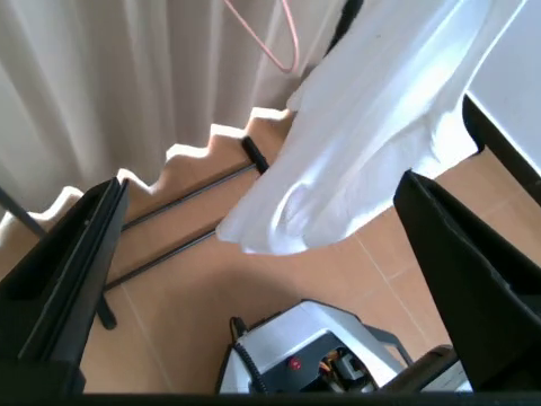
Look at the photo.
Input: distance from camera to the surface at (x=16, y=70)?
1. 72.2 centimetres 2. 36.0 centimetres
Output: 1
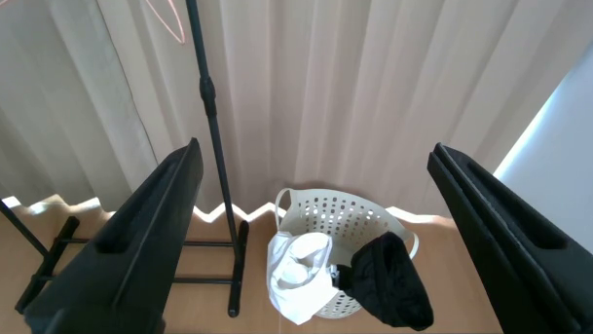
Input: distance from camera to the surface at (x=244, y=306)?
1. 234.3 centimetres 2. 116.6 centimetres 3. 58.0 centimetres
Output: 2
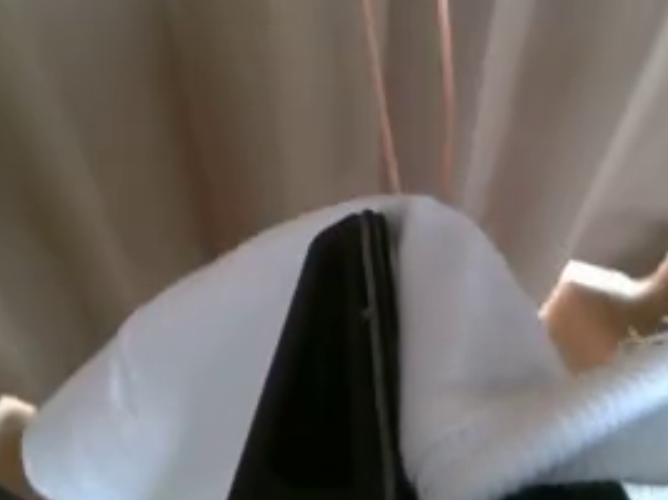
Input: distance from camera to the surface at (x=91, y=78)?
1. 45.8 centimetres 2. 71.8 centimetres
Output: 2
